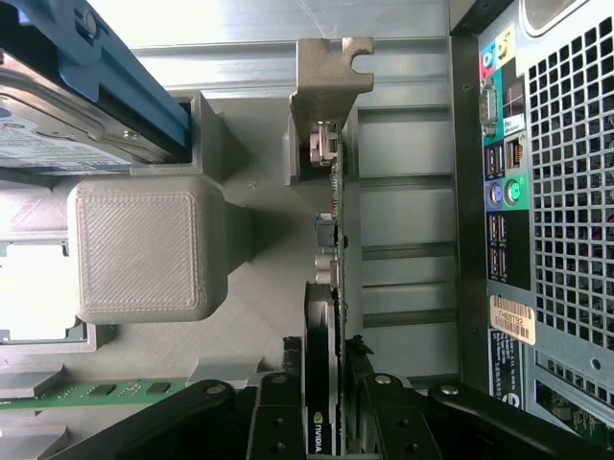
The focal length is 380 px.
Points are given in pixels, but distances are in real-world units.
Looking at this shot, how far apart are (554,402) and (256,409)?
0.191 m

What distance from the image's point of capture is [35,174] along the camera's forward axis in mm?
192

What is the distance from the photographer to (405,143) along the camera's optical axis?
220mm

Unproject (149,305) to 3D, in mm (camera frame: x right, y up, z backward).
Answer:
(-30, -14, -73)

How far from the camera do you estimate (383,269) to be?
0.221 meters

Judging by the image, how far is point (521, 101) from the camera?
0.169 m

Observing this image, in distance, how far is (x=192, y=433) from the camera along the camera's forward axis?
0.289 ft

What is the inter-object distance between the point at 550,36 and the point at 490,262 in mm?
108

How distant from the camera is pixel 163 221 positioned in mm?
72

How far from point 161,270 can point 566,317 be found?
0.154m

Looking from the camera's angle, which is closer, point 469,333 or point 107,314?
point 107,314

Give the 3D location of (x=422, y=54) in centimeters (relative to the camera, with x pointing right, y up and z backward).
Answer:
(6.8, 10.6, -21.9)

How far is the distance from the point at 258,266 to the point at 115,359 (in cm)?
9.5

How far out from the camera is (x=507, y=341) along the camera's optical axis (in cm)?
20.9

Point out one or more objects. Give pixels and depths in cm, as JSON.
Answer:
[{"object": "thin dark gpu", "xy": [324, 297], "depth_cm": 14.3}]

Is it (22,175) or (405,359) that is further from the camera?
(405,359)

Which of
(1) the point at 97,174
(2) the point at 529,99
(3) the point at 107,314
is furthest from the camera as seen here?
(1) the point at 97,174

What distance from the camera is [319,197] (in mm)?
214
